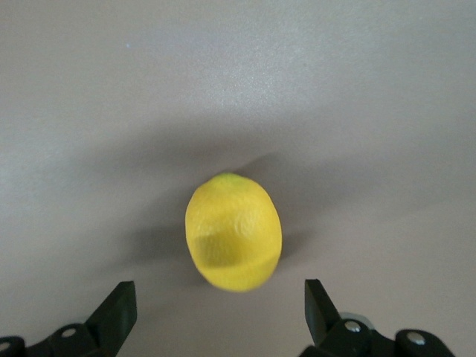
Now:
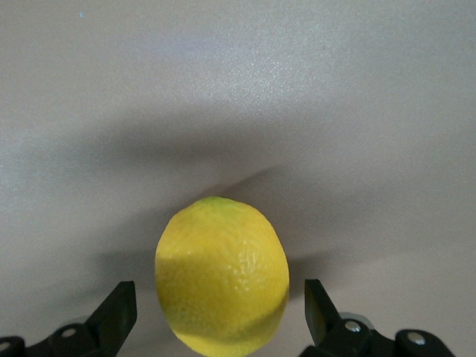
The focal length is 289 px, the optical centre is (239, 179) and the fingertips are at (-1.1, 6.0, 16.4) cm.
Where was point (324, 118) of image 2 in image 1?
[307, 117]
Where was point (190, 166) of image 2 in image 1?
[205, 155]
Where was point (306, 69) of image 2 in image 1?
[292, 80]
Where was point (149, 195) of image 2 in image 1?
[173, 179]
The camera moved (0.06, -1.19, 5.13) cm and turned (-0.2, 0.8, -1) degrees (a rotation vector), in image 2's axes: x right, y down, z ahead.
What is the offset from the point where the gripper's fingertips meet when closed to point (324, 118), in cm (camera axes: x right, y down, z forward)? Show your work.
Match in image 1: (307, 117)
Lens distortion: small
Without the rotation = (307, 117) rotated by (0.2, -0.8, 1) degrees = (304, 117)
Disparity in x = 304 - 324 = -20 px
Pixels from centre = 304 - 239 = 65 px
Depth = (focal length * move right - pixels from centre * move ahead) / disparity = (289 * 0.06 - 65 * 5.13) / (-20) = (17.34 - 333.45) / (-20) = -316.11 / (-20) = 15.8 cm
Right of the camera = (x - centre x) * depth / focal length = (324 - 239) * 15.8 / 289 = 4.6 cm
Down from the camera = (y - centre y) * depth / focal length = (118 - 179) * 15.8 / 289 = -3.3 cm
From the fingertips = (right, down, depth) - fingertips = (4.6, -3.3, 15.8) - (-1.1, 6.0, 16.4) = (5.7, -9.3, -0.6) cm
Would the fingertips close on that exact spot? no
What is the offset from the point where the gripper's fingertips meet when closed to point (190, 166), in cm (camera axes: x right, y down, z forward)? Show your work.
Match in image 1: (205, 155)
Lens distortion: small
Without the rotation = (205, 155) rotated by (0.2, -0.8, 1) degrees = (201, 153)
Disparity in y = 153 - 166 = -13 px
Pixels from centre = 153 - 179 = -26 px
Depth = (focal length * move down - pixels from centre * move ahead) / disparity = (289 * (-1.19) - (-26) * 5.13) / (-13) = (-343.91 - (-133.38)) / (-13) = -210.53 / (-13) = 16.2 cm
Right of the camera = (x - centre x) * depth / focal length = (190 - 239) * 16.2 / 289 = -2.7 cm
Down from the camera = (y - centre y) * depth / focal length = (166 - 179) * 16.2 / 289 = -0.7 cm
From the fingertips = (right, down, depth) - fingertips = (-2.7, -0.7, 16.2) - (-1.1, 6.0, 16.4) = (-1.6, -6.7, -0.2) cm
Would the fingertips close on that exact spot? no
